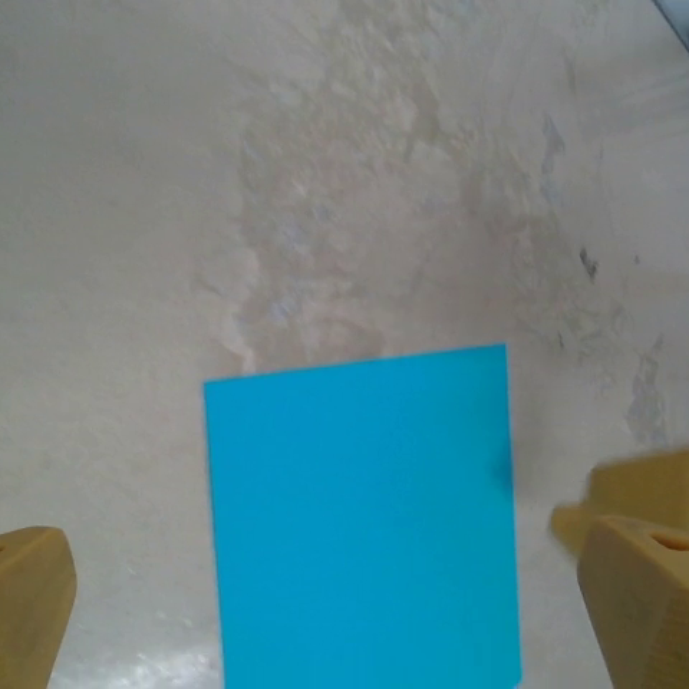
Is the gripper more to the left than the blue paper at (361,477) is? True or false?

True.

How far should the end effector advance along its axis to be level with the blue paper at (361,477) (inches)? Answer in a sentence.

Depth-wise, along the approach, the blue paper at (361,477) lies in front of the fingers by 4.6 in.

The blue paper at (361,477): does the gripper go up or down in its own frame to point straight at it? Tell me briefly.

The gripper should go down.

